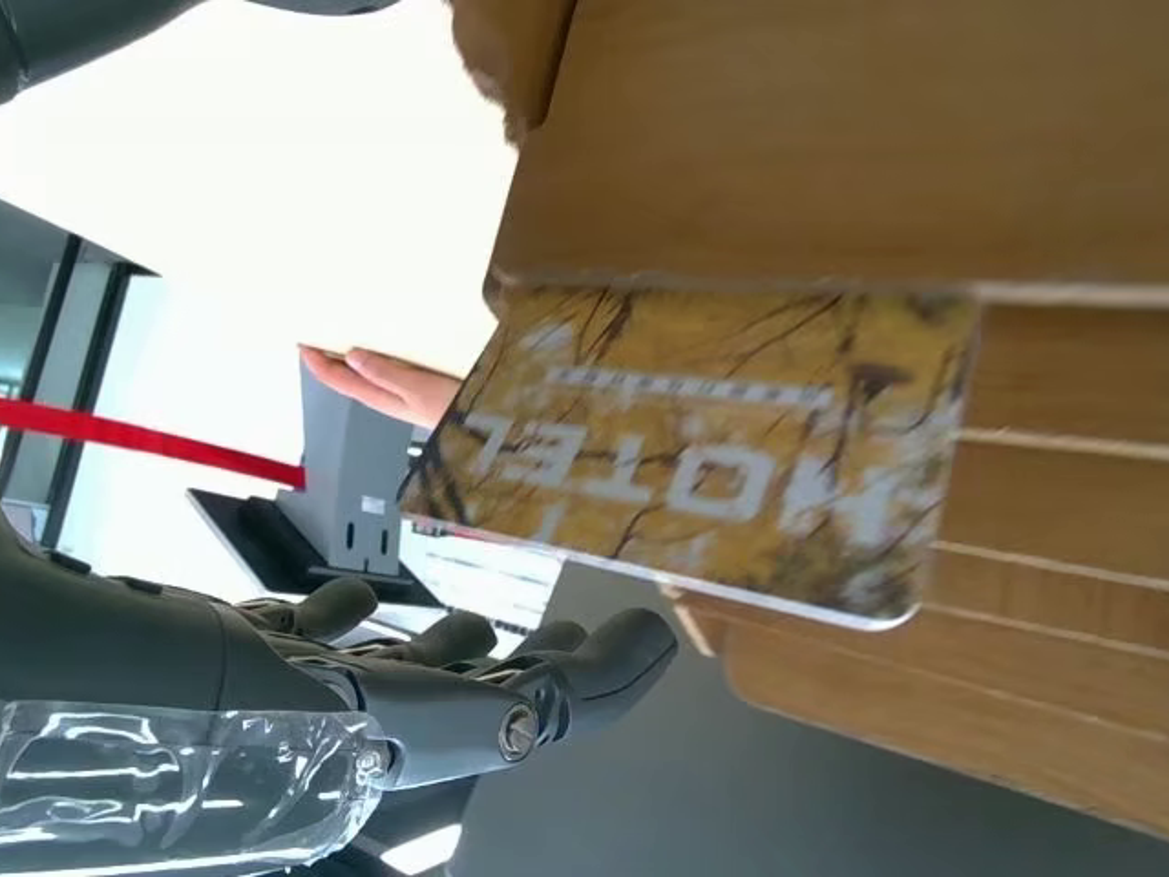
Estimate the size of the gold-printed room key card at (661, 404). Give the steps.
Real span ≈ 5.6 cm
Edges: (478, 363), (946, 469)
Apparent span = √((946 - 478)² + (469 - 363)²) = 480 px
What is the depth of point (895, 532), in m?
0.071
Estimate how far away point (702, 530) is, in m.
0.079
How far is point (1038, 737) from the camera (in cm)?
16.6
